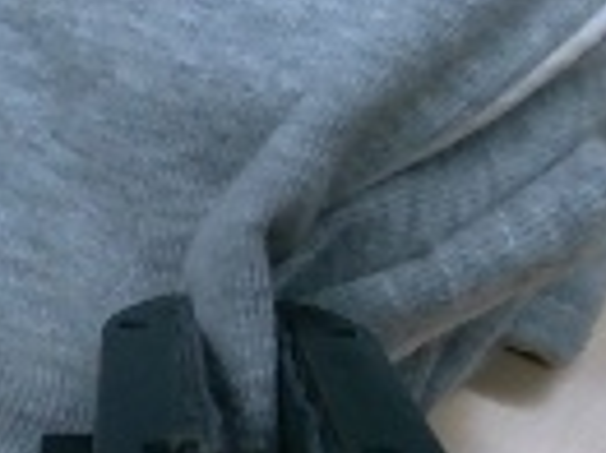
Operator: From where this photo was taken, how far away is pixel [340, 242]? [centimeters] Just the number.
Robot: 10.5
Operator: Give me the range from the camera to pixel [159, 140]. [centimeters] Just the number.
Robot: 10.9
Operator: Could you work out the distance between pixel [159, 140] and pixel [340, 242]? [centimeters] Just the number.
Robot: 2.2
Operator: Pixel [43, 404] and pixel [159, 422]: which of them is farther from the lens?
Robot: pixel [43, 404]
